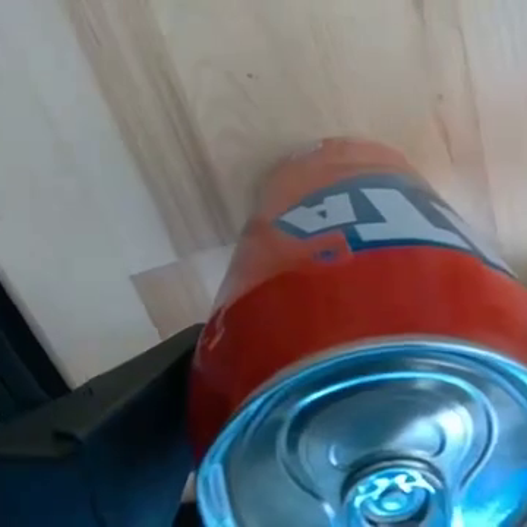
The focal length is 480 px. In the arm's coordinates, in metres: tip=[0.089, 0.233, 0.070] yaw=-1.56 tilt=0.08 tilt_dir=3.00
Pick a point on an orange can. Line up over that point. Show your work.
Orange can: at (371, 330)
Going straight down, the gripper lands at: (377, 344)
Gap right in the picture ~ -0.005 m
Gap up in the picture ~ 0.027 m
Picture right, in the arm's axes = (cos(yaw), sin(yaw)) = (cos(-1.56), sin(-1.56)) = (0.011, -1.000)
Picture up, in the arm's axes = (-sin(yaw), cos(yaw)) = (1.000, 0.011)
Move = gap right * picture right + gap up * picture up = -0.005 * (0.011, -1.000) + 0.027 * (1.000, 0.011) = (0.027, 0.005) m
New position = tip + move = (0.089, 0.233) + (0.027, 0.005) = (0.116, 0.238) m
Distance to move = sqrt(0.027**2 + 0.005**2) = 0.027 m
Lined up to begin with (within 0.02 m)? 0.027 >= 0.02, so no
